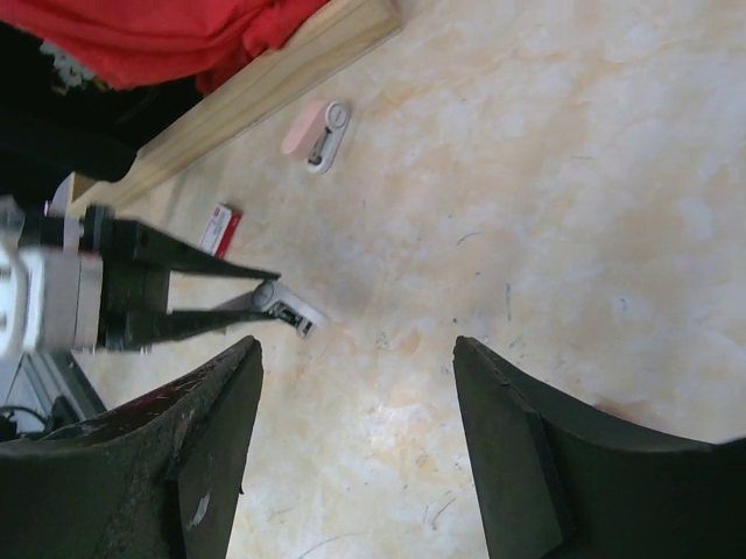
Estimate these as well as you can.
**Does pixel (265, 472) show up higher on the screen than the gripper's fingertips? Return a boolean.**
False.

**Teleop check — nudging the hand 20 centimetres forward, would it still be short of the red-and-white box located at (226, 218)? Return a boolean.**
True

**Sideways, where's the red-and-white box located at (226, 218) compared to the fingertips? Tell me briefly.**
Measured left/right from the fingertips, the red-and-white box located at (226, 218) sits 149 millimetres left.

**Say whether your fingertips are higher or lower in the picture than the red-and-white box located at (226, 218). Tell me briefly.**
In the picture, the fingertips appear lower than the red-and-white box located at (226, 218).

